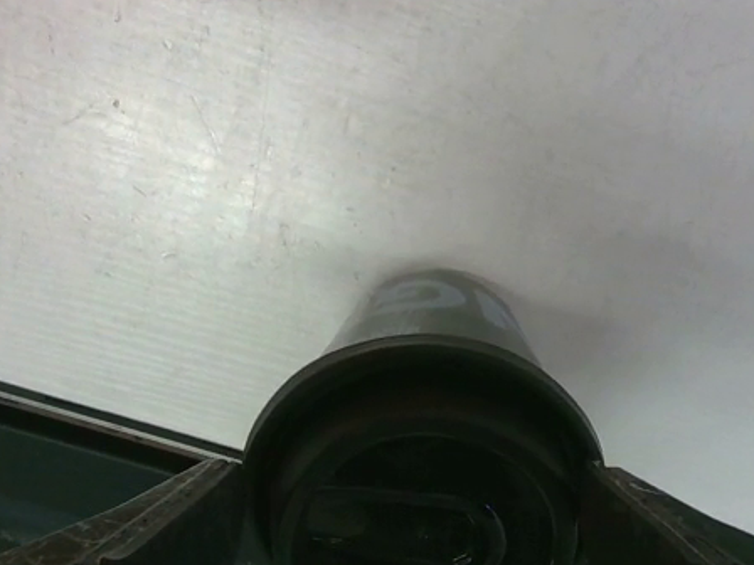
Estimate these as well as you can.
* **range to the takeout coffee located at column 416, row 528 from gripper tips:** 2.2 cm
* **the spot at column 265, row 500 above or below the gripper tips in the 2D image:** below
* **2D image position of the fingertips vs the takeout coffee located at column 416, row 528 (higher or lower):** higher
